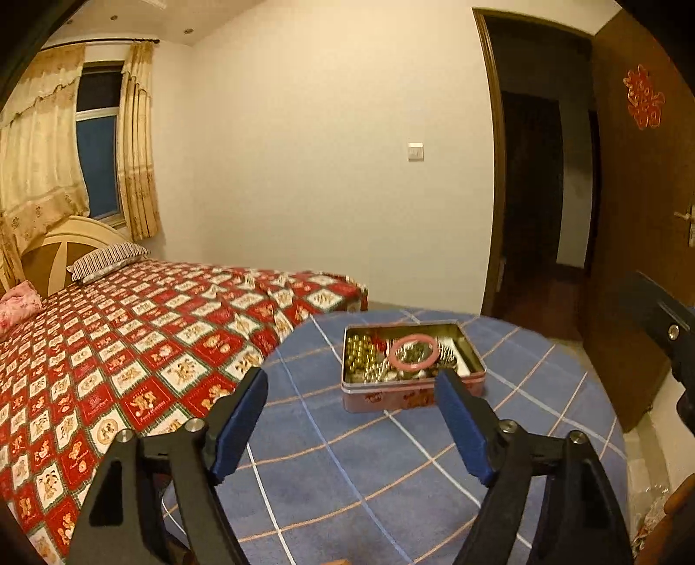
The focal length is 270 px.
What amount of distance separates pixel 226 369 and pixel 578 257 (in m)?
3.601

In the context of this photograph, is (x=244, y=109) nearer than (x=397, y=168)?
No

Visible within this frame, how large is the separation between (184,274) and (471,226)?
146.9 cm

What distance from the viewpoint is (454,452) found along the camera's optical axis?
0.857 ft

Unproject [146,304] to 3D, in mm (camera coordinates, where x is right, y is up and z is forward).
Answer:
(-691, -17, 713)

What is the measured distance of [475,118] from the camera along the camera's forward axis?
42.56 inches

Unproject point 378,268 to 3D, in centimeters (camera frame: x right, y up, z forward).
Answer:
(17.8, 19.2, 166.8)

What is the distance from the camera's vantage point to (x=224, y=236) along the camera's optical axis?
208.7 centimetres

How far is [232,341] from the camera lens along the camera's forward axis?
0.489 metres

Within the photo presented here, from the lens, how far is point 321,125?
1.425 meters

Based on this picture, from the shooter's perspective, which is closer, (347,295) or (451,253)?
(347,295)

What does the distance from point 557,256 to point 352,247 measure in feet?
8.528

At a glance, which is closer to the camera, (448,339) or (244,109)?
(448,339)

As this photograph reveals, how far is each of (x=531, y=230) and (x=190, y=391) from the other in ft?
10.828

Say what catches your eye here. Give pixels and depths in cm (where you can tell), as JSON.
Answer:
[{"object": "blue checked cloth", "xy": [347, 478], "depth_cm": 24.4}, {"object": "red patterned cover", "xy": [108, 370]}, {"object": "open pink tin box", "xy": [411, 398], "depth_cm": 32.8}, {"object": "pink bangle", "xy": [413, 352]}]

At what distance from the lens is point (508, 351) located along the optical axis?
416mm

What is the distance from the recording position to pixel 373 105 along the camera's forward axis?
126.0 cm

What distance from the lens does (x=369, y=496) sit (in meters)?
0.221
